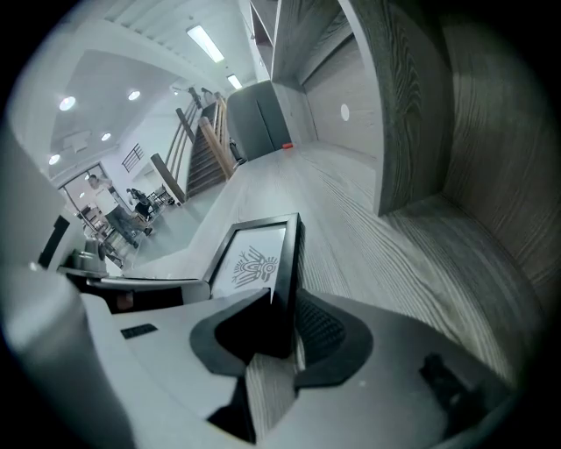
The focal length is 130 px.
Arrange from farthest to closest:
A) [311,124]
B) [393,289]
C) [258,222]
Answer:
[311,124]
[258,222]
[393,289]

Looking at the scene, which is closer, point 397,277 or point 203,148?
point 397,277

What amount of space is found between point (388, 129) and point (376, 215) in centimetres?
9.6

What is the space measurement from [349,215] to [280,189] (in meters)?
0.162

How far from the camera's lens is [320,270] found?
0.392 ft

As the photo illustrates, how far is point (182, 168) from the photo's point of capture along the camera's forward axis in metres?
2.792

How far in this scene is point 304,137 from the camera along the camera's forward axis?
579 millimetres

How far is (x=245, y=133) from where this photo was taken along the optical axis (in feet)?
2.182

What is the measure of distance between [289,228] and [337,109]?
41.9 cm

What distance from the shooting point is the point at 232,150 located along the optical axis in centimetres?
329.3

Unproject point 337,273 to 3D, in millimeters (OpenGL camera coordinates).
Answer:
(49, -44, -111)

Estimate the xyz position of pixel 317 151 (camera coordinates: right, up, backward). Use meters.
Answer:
(0.123, 0.265, -0.432)

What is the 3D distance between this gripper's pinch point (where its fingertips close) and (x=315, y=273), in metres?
0.040

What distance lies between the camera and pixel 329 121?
40.0 centimetres

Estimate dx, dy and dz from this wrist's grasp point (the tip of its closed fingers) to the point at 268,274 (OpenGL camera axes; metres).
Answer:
(-0.008, 0.001, -0.025)

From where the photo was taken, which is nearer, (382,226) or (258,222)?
(382,226)

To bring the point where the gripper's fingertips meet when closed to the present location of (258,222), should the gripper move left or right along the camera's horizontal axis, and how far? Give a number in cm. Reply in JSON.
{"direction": "left", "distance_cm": 2.9}

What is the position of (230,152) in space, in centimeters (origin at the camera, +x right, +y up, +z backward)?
(-142.0, 197.0, -318.5)

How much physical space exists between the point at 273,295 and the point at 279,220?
3.64 inches

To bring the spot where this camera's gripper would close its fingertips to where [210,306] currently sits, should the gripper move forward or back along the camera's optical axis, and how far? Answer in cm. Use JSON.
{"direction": "back", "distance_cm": 4.1}

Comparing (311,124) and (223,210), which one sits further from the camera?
(311,124)

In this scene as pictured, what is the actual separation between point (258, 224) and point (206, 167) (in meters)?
3.470

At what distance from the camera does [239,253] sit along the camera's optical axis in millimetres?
159

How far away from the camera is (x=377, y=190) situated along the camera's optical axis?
0.404 ft

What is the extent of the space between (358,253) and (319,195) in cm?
12.4

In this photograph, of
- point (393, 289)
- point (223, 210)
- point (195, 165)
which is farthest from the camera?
point (195, 165)

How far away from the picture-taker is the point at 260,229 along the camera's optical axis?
0.181 meters
